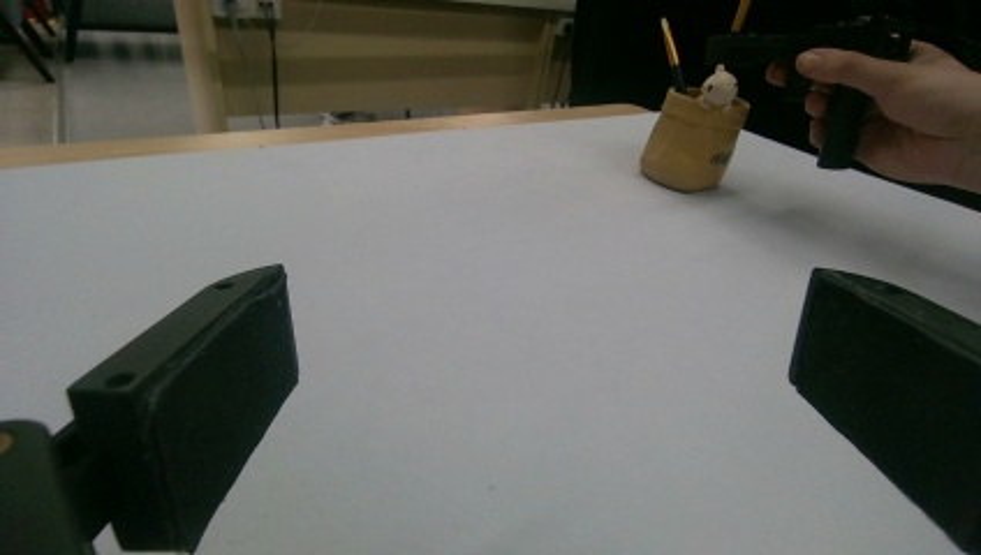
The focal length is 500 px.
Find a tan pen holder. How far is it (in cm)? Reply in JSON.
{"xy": [690, 146], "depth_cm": 43.3}
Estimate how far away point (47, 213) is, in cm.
28.4
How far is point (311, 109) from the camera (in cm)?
157.1
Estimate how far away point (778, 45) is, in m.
0.397
